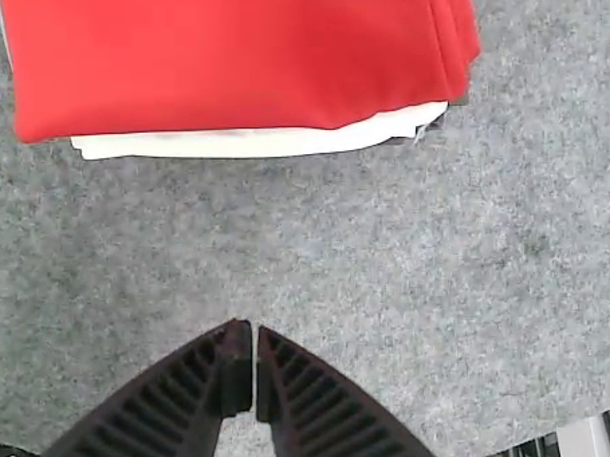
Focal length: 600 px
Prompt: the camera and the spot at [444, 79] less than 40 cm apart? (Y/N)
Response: Y

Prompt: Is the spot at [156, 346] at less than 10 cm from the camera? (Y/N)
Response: N

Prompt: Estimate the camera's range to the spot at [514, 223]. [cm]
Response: 29.4

